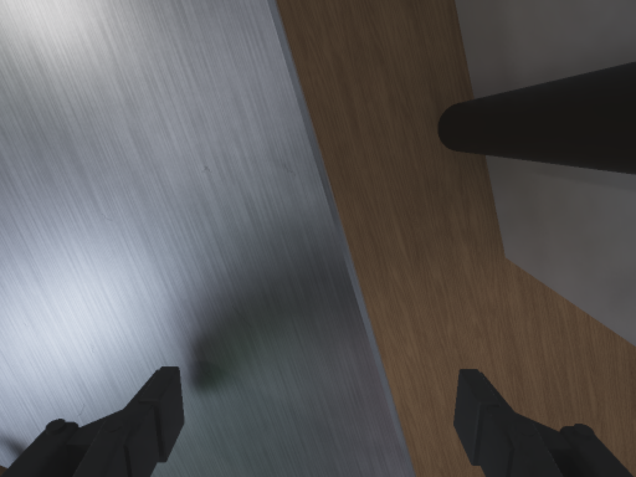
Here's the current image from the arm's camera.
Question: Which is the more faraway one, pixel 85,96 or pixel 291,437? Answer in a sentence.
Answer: Of the pair pixel 85,96 and pixel 291,437, the one farther out is pixel 291,437.

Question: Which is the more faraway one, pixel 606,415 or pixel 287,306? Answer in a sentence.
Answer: Of the pair pixel 606,415 and pixel 287,306, the one farther out is pixel 606,415.

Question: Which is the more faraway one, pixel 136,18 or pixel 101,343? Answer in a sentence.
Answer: Of the pair pixel 136,18 and pixel 101,343, the one farther out is pixel 101,343.

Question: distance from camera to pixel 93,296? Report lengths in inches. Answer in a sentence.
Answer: From where the picture was taken, pixel 93,296 is about 5.6 in away.

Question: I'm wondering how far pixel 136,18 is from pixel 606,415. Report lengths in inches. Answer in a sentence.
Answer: distance from pixel 606,415 to pixel 136,18 is roughly 46.0 in

